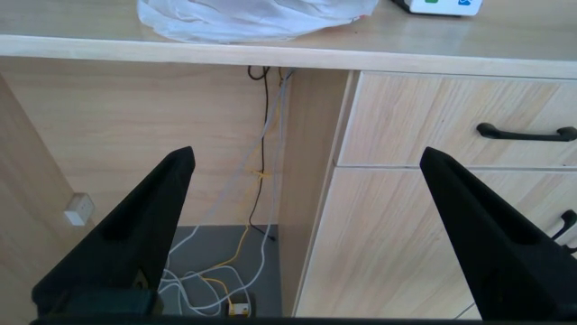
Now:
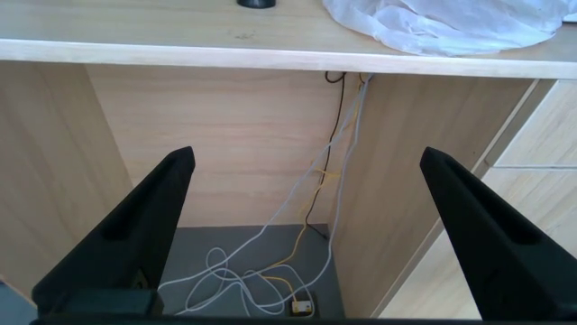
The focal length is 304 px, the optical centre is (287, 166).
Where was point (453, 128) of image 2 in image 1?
[321, 125]
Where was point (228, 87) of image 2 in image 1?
[147, 83]
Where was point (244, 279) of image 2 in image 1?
[183, 280]
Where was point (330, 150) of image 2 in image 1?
[263, 149]
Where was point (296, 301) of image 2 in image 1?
[231, 303]
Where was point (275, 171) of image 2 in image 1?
[213, 170]
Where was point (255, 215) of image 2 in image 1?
[201, 215]
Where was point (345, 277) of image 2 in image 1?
[282, 280]
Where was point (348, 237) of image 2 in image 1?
[283, 239]
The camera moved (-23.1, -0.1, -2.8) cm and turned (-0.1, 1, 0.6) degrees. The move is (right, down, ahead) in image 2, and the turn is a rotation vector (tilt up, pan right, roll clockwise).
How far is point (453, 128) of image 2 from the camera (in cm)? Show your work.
In image 1: (321, 125)
Lens distortion: small
With the camera's turn undone = (321, 125) rotated by (0.1, -1, -0.6) degrees = (315, 124)
Disparity in x = 315 - 453 = -138 px
Pixels from centre = 315 - 287 = 28 px
Depth = (focal length * move right - pixels from centre * move ahead) / disparity = (304 * (-23.1) - 28 * (-2.8)) / (-138) = (-7022.4 - (-78.4)) / (-138) = -6944 / (-138) = 50.3 cm
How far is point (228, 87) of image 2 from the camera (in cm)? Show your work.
In image 1: (147, 83)
Lens distortion: small
With the camera's turn undone = (147, 83) rotated by (0.1, -1, -0.6) degrees = (140, 83)
Disparity in x = 140 - 228 = -88 px
Pixels from centre = 140 - 287 = -147 px
Depth = (focal length * move right - pixels from centre * move ahead) / disparity = (304 * (-23.1) - (-147) * (-2.8)) / (-88) = (-7022.4 - 411.6) / (-88) = -7434 / (-88) = 84.5 cm
